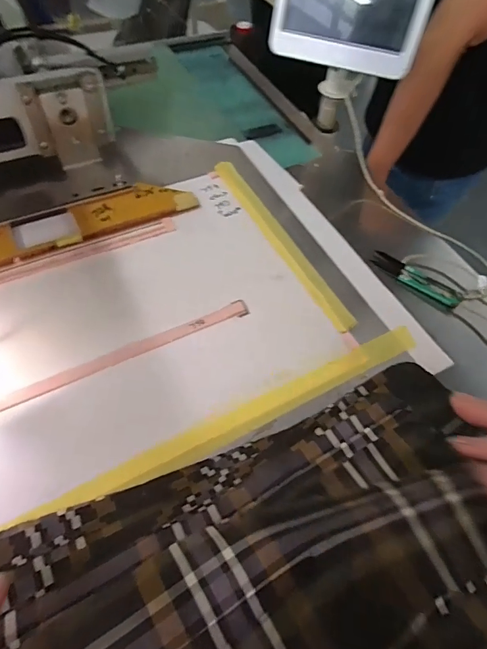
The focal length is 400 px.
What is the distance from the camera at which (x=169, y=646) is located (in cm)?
23.2

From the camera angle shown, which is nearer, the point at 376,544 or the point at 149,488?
the point at 376,544

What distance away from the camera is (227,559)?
25.6 cm

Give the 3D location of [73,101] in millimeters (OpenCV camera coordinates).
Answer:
(-178, -233, 417)

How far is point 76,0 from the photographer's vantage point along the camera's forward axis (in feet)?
2.361

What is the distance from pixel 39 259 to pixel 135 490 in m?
0.260

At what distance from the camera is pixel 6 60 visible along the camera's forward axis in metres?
0.442

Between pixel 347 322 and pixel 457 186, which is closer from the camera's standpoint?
pixel 347 322

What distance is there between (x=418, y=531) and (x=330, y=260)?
29.0 centimetres

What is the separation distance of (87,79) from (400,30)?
0.326 meters

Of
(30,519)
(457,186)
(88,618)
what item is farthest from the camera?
(457,186)

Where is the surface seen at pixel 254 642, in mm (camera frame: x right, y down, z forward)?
(7, 192, 241)

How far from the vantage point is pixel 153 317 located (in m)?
0.414

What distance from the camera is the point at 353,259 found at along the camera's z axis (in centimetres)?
45.5

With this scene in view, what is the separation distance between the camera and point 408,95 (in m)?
0.567

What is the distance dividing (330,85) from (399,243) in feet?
0.986

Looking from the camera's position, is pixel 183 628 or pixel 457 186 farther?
pixel 457 186

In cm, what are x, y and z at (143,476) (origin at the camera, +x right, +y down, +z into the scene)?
(-7.9, 12.0, 31.3)

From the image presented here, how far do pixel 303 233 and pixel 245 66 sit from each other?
0.441m

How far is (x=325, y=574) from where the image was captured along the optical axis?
25.8 cm

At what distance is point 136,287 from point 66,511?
0.217 m

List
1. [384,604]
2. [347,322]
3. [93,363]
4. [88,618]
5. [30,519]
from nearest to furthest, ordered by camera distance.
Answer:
[88,618] < [384,604] < [30,519] < [93,363] < [347,322]

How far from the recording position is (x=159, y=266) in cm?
43.2
